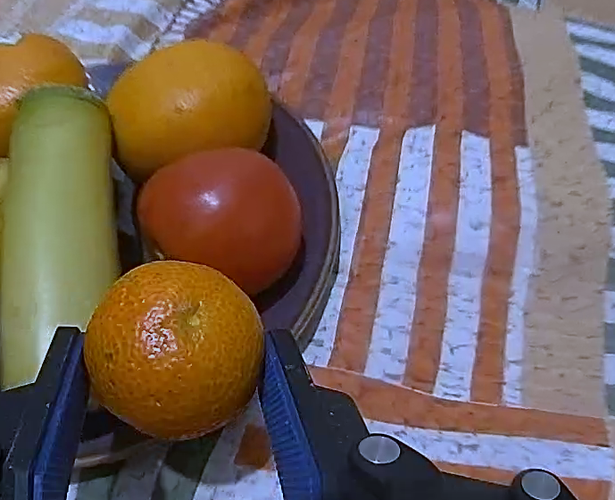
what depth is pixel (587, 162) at 0.209 meters.
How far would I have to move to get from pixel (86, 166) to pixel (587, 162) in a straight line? 0.194 meters.
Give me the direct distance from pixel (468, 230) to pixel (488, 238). 0.008 meters.
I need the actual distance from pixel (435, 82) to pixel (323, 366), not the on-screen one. 0.140 meters.
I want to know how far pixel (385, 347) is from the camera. 0.171 meters.
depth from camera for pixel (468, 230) 0.193 meters.
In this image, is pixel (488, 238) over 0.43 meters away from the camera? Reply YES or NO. NO.
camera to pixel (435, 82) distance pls 0.237 meters.
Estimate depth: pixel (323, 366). 0.166 meters.
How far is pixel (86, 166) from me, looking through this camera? 0.156 meters.
